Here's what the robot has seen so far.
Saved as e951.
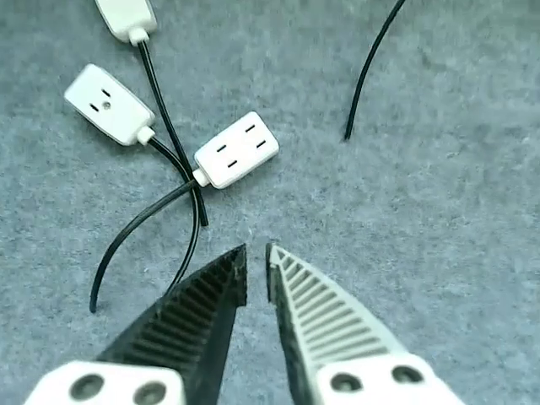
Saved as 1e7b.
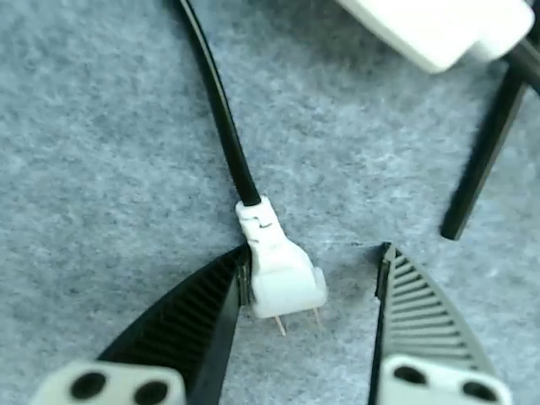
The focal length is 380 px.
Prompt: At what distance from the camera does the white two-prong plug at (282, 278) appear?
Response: It's 4.8 inches away.

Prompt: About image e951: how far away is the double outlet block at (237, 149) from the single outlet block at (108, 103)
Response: approx 3.4 inches

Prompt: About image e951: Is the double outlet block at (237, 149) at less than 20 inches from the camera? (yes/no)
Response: yes

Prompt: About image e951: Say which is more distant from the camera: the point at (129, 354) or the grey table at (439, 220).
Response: Probably the grey table at (439, 220).

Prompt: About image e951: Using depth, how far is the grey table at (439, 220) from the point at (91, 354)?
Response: Approximately 10.2 inches.

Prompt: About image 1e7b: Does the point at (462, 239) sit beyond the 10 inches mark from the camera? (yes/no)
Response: no

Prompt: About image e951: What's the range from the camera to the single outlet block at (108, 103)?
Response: The camera is 9.6 inches from the single outlet block at (108, 103).

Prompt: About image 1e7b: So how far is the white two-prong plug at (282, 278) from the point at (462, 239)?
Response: I'd say 2.5 inches.

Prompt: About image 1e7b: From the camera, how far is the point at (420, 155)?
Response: It's 4.5 inches away.

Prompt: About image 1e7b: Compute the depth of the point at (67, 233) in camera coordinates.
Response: I'd estimate 4.9 inches.

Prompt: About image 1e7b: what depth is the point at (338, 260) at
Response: Roughly 5.3 inches from the viewpoint.

